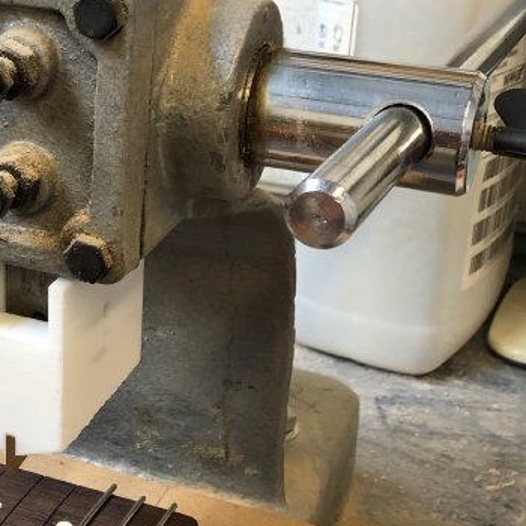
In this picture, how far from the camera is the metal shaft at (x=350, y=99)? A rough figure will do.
Approx. 67 centimeters.
